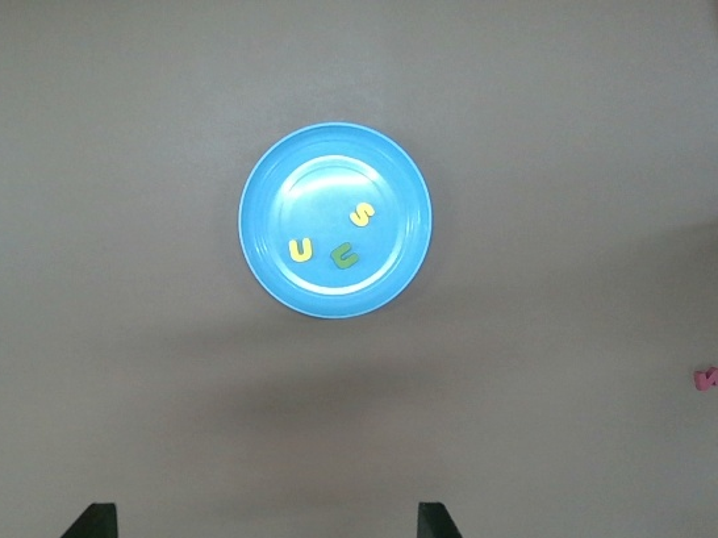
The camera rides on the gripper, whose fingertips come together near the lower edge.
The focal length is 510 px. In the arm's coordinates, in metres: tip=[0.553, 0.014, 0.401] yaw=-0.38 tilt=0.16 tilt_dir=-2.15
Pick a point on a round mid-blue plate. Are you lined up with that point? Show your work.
Round mid-blue plate: pixel (337, 207)
Spot straight below the gripper: (303, 291)
Gap right in the picture ≈ 0.037 m
Gap up in the picture ≈ 0.087 m
Picture right, in the arm's axes = (cos(yaw), sin(yaw)) = (cos(-0.38), sin(-0.38)) = (0.929, -0.371)
Picture up, in the arm's axes = (-sin(yaw), cos(yaw)) = (0.371, 0.929)
Move = gap right * picture right + gap up * picture up = 0.037 * (0.929, -0.371) + 0.087 * (0.371, 0.929) = (0.067, 0.067) m
Goal = tip + move = (0.553, 0.014) + (0.067, 0.067) = (0.620, 0.081) m
Distance to move = sqrt(0.067^2 + 0.067^2) = 0.095 m
Lined up (within 0.02 m)? 0.095 >= 0.02, so no
